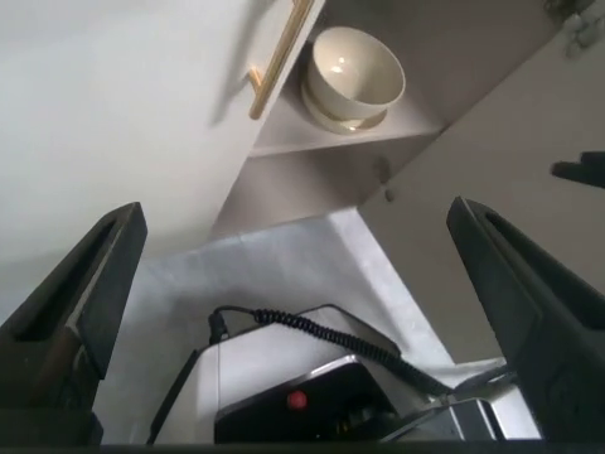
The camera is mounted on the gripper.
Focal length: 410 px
pixel (83, 162) distance from viewpoint	357 millimetres
distance between pixel (371, 53) and pixel (98, 114)	407 millimetres
pixel (371, 53) vs pixel (440, 191) closest	pixel (371, 53)
farther item, pixel (158, 302) vs pixel (98, 114)	pixel (158, 302)
pixel (83, 162) distance from pixel (402, 271)	650 millimetres
measured depth of pixel (23, 86)	248 millimetres
camera-to-pixel (402, 271) distance	847 millimetres
